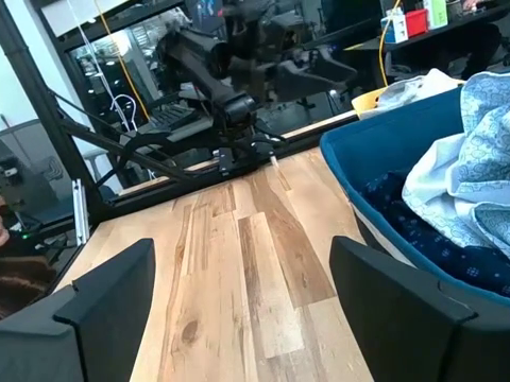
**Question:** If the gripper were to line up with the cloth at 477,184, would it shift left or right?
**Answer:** right

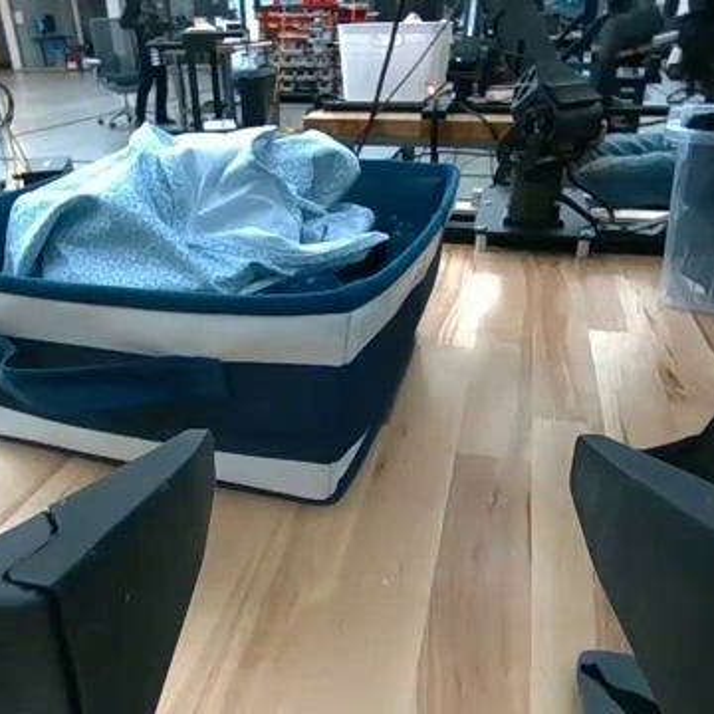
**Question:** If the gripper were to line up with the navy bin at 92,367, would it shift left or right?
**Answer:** left

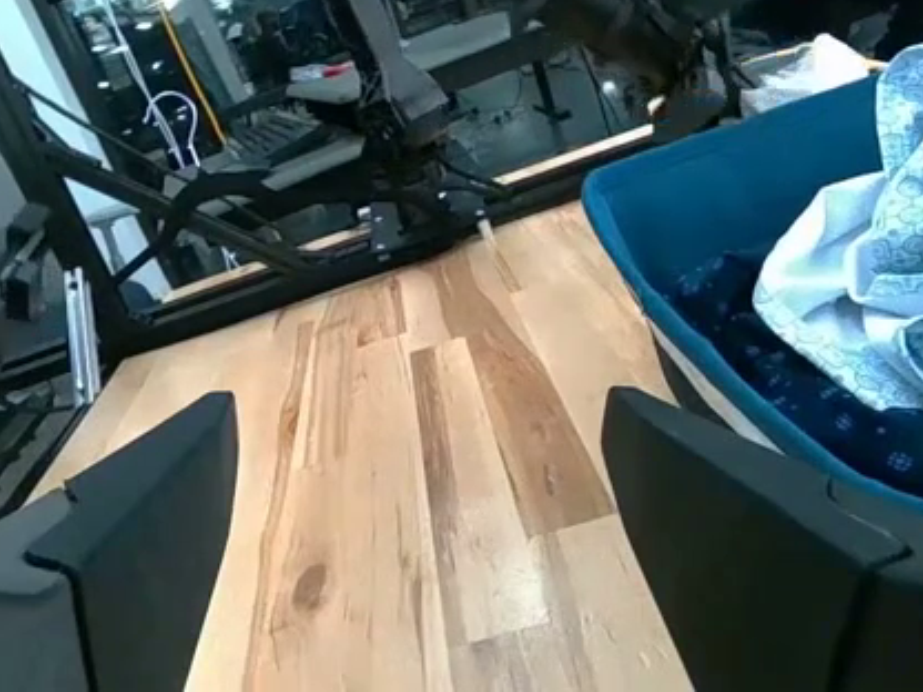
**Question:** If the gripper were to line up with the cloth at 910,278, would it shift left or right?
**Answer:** right

